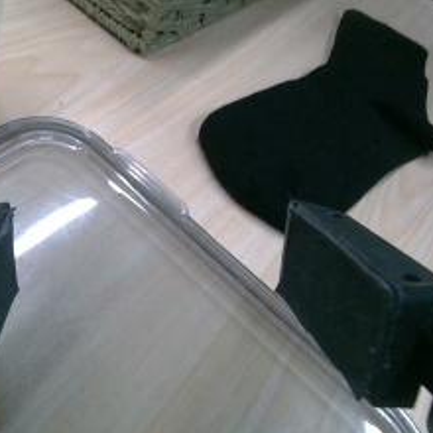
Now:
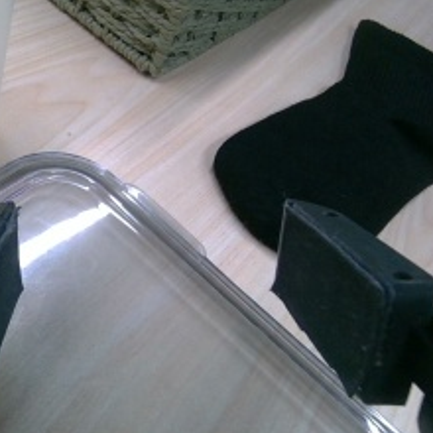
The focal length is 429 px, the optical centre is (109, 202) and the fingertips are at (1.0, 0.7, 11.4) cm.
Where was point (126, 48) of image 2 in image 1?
[117, 26]
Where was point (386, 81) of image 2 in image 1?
[369, 66]
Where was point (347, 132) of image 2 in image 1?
[329, 111]
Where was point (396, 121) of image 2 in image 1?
[377, 102]
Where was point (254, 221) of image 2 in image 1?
[236, 187]
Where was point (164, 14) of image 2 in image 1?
out of view
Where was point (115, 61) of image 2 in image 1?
[106, 39]
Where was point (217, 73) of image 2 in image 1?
[205, 53]
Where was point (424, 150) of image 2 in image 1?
[402, 130]
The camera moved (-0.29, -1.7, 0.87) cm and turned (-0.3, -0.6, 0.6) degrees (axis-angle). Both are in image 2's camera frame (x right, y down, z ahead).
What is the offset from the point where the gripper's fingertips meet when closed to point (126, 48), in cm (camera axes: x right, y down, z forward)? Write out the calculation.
Same point in image 1: (117, 26)
Lens distortion: small
Without the rotation = (117, 26) rotated by (0.3, 0.6, -0.6) degrees = (120, 23)
Parallax in y = 23 - 48 = -25 px
Pixels from centre = 23 - 202 = -179 px
Depth = (focal length · move down - pixels from centre · move ahead) / parallax = (429 · (-1.7) - (-179) · 0.87) / (-25) = (-729.3 - (-155.73)) / (-25) = -573.57 / (-25) = 22.9 cm
Right of the camera = (x - centre x) · depth / focal length = (126 - 109) · 22.9 / 429 = 0.9 cm
Down from the camera = (y - centre y) · depth / focal length = (48 - 202) · 22.9 / 429 = -8.2 cm
From the fingertips = (right, down, depth) - fingertips = (0.9, -8.2, 22.9) - (1.0, 0.7, 11.4) = (-0.1, -8.9, 11.5) cm
Between the fingers? no
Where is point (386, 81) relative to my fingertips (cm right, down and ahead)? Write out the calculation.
Same point in image 1: (369, 66)
Lens distortion: small
Without the rotation = (369, 66) rotated by (0.3, 0.6, -0.6) degrees = (374, 60)
Parallax in y = 60 - 81 = -21 px
Pixels from centre = 60 - 202 = -142 px
Depth = (focal length · move down - pixels from centre · move ahead) / parallax = (429 · (-1.7) - (-142) · 0.87) / (-21) = (-729.3 - (-123.54)) / (-21) = -605.76 / (-21) = 28.8 cm
Right of the camera ≈ 18.9 cm
Down from the camera ≈ -8.2 cm
From the fingertips = (right, down, depth) - fingertips = (18.9, -8.2, 28.8) - (1.0, 0.7, 11.4) = (17.9, -8.9, 17.4) cm
Between the fingers? no
